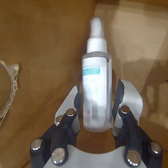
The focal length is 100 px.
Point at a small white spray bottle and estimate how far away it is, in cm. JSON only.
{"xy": [97, 81], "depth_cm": 10.2}
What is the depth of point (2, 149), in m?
0.082
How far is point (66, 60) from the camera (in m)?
0.125
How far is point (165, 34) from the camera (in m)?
0.131
